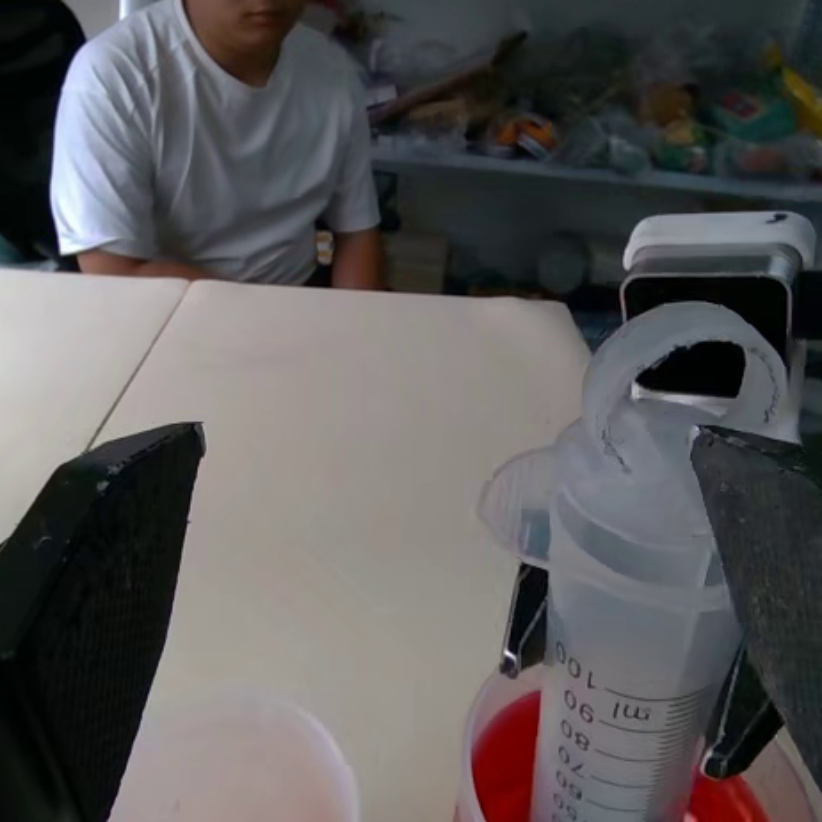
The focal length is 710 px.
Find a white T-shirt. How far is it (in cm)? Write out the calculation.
Pixel: (216, 136)
Opposite edges: (59, 114), (369, 163)
Apparent span = √((369 − 59)² + (163 − 114)²) = 314 px
Physical span ≈ 43.8 cm
Distance from the camera = focal length × physical span / apparent span = 710 × 43.8 / 314 = 99.0 cm
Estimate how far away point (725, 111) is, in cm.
141.9
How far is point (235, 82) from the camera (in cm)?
93.0
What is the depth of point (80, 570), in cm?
6.6
